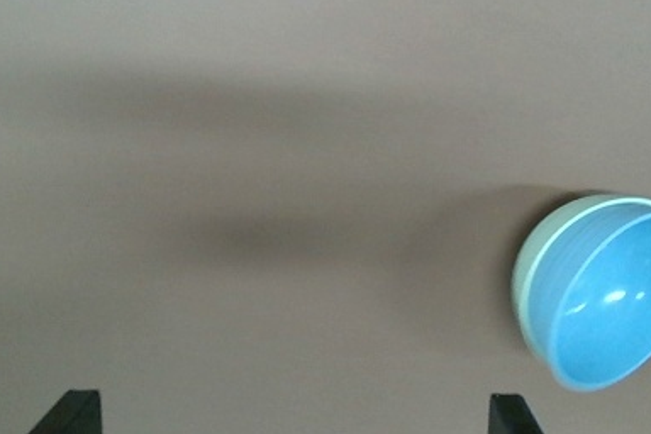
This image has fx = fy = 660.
Prompt: For alignment with the blue bowl near (619, 299), is a left correction of the hand required? Answer yes or no.
Response: no

Prompt: Along the approach axis only, how far from the fingertips to the blue bowl near (619, 299) in cm?
Response: 31.1 cm

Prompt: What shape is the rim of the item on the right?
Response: Round

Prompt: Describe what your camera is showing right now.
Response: A blue bowl sits inside a pale green one at the right edge of a plain greyish-brown surface, with dark gripper tips at the bottom of the view.

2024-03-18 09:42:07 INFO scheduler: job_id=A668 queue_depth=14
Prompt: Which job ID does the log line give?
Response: A668

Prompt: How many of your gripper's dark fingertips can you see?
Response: Two dark fingertips are visible.

